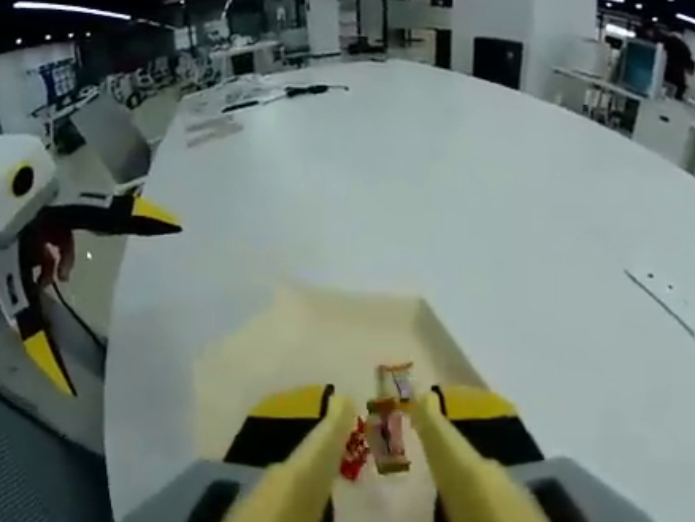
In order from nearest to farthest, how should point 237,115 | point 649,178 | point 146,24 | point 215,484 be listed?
point 215,484, point 649,178, point 237,115, point 146,24

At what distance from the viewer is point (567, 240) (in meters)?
0.357

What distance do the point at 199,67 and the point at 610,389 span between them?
6.476 metres

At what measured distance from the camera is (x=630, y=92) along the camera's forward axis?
137.8cm

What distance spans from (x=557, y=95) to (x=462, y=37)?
1085 mm

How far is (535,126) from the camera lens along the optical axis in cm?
68.5

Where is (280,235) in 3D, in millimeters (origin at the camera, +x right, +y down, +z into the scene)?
(-84, -31, 407)

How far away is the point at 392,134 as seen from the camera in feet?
2.124

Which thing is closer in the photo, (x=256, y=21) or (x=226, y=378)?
(x=226, y=378)

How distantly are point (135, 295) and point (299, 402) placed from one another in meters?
0.345

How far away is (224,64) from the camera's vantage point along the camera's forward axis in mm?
4295

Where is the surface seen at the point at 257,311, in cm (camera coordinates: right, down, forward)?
(-8.8, 5.0, 31.7)

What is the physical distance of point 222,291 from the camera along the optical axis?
1.116 ft

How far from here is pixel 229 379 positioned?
0.801 feet

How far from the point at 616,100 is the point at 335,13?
521.7 cm

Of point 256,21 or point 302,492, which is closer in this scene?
point 302,492

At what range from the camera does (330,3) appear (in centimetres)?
500.4
